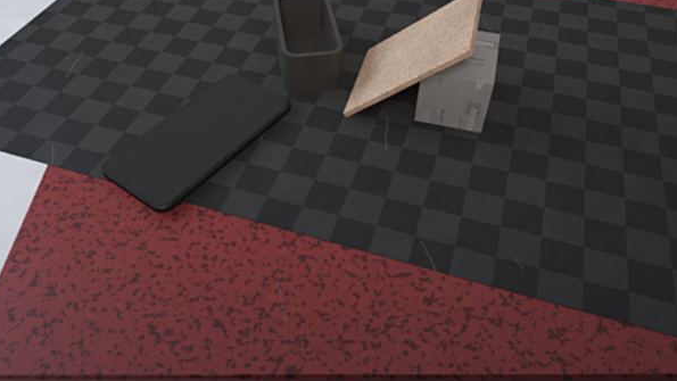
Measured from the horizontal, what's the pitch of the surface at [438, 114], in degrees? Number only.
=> 90
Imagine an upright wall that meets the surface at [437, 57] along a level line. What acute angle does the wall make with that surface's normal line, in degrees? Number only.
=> 42
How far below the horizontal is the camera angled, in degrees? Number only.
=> 49
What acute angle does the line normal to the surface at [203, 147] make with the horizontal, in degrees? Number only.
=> 90
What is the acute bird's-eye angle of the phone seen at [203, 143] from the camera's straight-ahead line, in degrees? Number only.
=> 34
